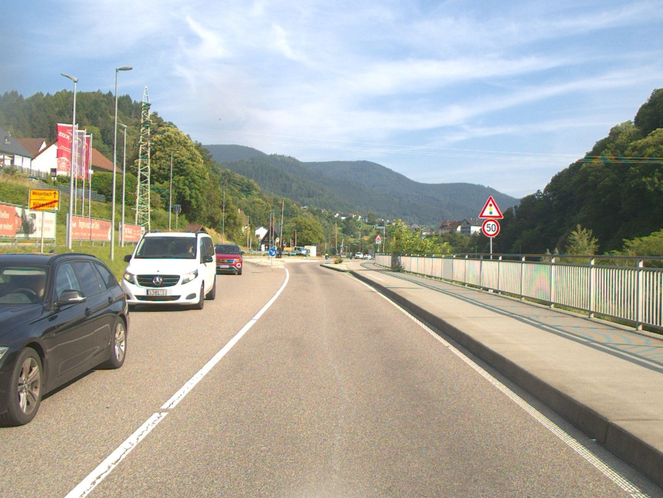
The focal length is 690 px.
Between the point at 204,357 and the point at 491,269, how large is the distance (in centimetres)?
1466

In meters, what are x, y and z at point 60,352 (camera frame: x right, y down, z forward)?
(-2.62, 0.95, 6.77)

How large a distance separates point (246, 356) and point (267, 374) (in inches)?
54.8

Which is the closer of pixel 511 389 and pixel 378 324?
pixel 511 389

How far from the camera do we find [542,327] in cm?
1194

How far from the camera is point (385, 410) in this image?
21.9 ft

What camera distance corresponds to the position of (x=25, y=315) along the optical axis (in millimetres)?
6509

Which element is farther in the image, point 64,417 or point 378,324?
point 378,324

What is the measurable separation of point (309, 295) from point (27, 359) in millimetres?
16285

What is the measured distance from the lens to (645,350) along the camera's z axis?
9037 millimetres

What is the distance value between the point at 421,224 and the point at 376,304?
92.1ft

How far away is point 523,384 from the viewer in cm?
793

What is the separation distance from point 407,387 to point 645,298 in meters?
5.98

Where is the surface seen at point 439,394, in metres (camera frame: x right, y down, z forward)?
(1.16, 1.49, 7.40)

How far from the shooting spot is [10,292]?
25.2 ft

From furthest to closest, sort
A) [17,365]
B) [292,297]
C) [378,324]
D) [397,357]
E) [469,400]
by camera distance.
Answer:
[292,297], [378,324], [397,357], [469,400], [17,365]

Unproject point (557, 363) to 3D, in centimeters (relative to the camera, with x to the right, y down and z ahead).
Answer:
(268, 130, 813)

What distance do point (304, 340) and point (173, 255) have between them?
729cm

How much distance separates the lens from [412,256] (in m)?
39.9

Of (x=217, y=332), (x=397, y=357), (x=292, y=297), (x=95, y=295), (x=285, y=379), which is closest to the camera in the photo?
(x=95, y=295)

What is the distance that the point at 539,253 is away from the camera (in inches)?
678

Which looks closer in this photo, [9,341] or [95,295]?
[9,341]

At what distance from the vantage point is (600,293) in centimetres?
1345
